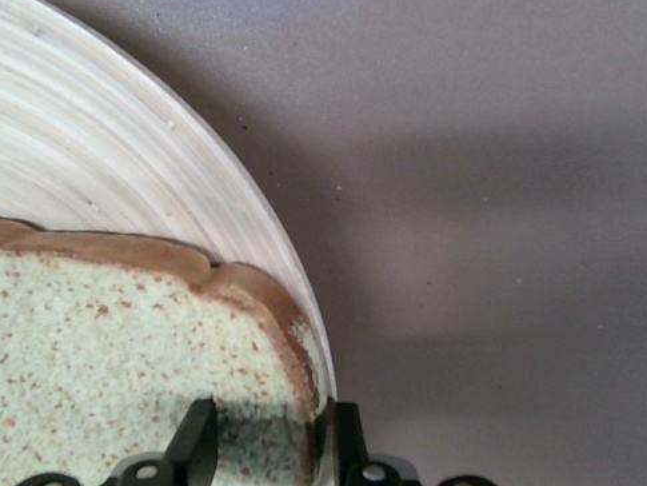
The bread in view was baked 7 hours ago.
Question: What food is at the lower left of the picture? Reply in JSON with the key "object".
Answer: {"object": "slice of bread"}

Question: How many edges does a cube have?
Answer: Twelve edges

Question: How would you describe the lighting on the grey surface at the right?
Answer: Dim, with soft shadows

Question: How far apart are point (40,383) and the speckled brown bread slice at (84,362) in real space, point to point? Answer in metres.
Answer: ~0.021 m.

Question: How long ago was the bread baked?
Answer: The bread was baked 7 hours ago.

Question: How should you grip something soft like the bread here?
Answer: Pinch it gently by the crust so it doesn't get squashed or torn.

